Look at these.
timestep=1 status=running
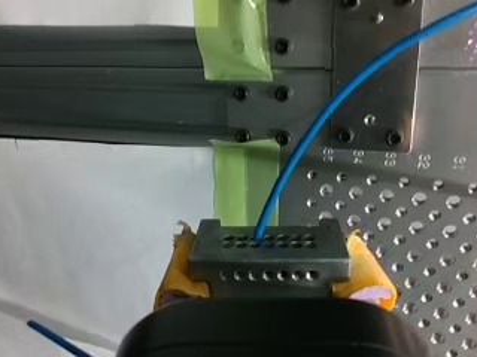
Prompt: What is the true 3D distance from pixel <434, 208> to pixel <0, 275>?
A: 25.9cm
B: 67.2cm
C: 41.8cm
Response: C

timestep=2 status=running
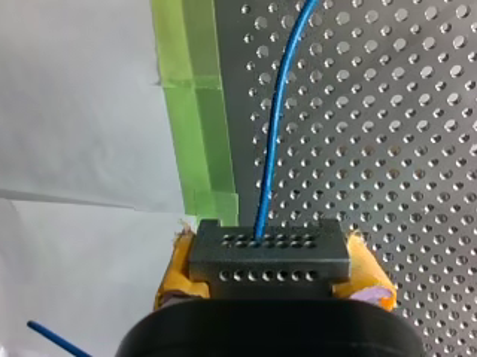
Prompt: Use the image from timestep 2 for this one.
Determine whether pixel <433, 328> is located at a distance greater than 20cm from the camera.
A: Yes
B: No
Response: A

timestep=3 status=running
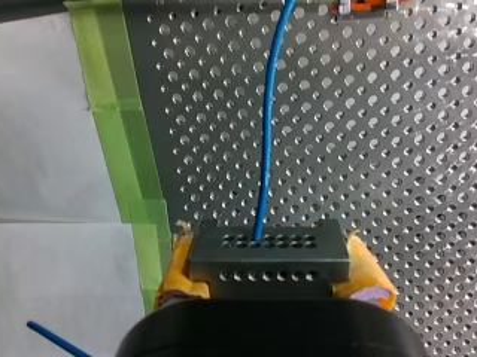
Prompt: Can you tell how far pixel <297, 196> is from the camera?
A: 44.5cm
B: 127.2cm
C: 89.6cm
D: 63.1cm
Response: A

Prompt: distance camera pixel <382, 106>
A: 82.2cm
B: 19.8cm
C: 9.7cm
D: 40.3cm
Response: D

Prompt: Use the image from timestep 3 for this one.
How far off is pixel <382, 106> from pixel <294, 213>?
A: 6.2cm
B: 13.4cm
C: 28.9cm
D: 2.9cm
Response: B

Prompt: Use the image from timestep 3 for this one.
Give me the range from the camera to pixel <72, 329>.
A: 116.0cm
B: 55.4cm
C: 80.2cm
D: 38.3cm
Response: B

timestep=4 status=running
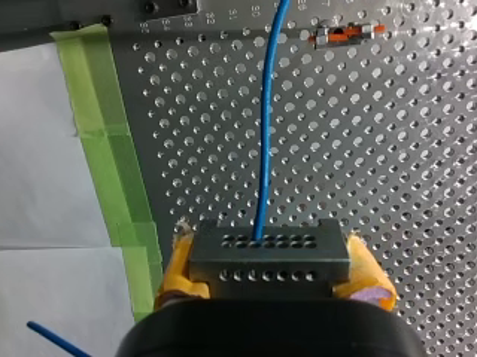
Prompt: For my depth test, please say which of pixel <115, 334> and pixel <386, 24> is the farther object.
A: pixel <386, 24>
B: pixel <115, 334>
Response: B

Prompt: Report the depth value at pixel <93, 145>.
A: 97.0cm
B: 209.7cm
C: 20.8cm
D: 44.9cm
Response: D

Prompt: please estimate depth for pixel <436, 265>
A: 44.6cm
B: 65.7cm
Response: A

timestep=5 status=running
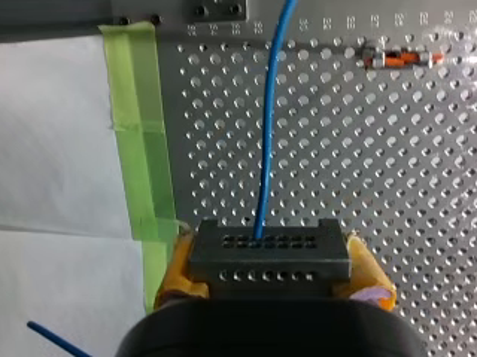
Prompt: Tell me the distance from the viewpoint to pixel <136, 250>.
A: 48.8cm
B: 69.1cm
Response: A

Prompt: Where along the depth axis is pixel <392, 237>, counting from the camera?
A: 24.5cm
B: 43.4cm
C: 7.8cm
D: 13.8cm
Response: B

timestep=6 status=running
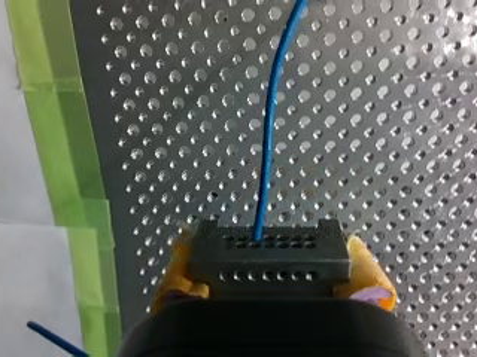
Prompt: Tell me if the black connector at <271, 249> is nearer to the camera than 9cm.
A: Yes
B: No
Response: B

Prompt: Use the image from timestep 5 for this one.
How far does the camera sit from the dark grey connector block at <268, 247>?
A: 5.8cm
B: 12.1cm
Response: B

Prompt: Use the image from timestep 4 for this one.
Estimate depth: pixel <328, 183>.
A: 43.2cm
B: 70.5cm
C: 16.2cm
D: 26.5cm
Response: A

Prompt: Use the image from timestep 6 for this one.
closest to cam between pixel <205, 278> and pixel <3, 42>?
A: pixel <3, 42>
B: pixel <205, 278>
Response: B

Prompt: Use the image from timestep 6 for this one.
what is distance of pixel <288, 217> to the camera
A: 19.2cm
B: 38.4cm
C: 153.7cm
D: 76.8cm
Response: B

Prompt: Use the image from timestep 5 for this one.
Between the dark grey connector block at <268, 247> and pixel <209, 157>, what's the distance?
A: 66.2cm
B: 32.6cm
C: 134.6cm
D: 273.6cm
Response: B

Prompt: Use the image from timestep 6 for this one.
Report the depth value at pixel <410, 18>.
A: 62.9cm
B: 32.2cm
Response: B

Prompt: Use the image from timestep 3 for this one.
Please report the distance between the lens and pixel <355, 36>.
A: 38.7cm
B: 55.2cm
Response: A

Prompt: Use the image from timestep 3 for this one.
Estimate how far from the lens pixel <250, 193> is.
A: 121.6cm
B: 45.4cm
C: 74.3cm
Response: B

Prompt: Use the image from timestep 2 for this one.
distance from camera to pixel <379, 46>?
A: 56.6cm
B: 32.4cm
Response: B

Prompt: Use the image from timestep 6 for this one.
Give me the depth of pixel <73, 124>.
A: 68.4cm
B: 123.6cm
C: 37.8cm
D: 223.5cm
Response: C

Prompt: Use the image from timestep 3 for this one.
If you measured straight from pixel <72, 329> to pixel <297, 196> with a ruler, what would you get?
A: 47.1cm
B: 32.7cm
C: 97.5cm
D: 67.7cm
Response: B

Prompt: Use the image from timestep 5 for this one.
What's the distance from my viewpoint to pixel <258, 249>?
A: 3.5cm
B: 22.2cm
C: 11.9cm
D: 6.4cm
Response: C

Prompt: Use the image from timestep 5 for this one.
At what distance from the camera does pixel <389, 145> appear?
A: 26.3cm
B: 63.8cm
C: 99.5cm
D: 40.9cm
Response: D

